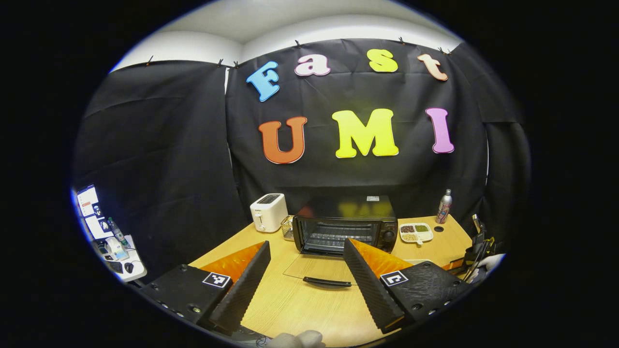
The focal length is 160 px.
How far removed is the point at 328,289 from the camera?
1.053 feet

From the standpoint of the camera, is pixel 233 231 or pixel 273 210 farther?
pixel 233 231

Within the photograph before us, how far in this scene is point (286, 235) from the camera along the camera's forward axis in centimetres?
60.3

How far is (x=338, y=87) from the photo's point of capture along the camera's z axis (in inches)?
27.55

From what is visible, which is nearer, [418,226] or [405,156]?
[418,226]

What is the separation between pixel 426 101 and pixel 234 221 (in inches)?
56.36

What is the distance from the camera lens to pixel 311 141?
31.45 inches

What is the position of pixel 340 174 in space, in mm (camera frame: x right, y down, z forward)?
(167, -19, 776)

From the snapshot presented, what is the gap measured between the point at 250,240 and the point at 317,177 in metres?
0.49

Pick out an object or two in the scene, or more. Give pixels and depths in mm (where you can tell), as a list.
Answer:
- divided snack tray [416,232]: 468 mm
- oven [346,224]
- white toaster [268,211]: 629 mm
- bottle [444,206]

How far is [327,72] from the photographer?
0.69 m

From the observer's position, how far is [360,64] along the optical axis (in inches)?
24.60

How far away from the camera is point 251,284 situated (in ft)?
0.26

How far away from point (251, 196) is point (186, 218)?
455 mm

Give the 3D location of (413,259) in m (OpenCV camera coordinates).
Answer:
(0.351, 0.308, 0.352)

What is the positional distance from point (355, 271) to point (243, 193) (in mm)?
968

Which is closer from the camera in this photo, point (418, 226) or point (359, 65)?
point (418, 226)

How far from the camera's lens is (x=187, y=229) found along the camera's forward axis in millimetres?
619
